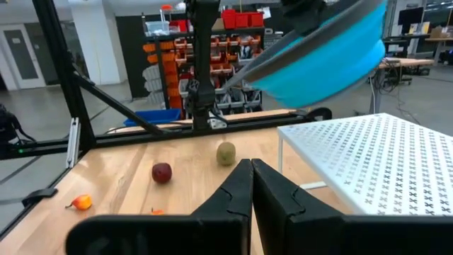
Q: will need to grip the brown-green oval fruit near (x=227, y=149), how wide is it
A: 4.5 cm, roughly.
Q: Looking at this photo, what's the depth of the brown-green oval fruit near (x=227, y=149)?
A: Approximately 55.9 cm.
